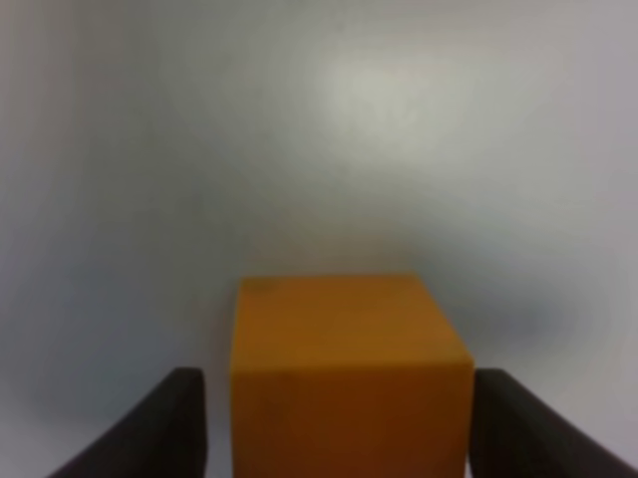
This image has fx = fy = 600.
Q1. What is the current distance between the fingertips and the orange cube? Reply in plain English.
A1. The orange cube is 1.9 cm away.

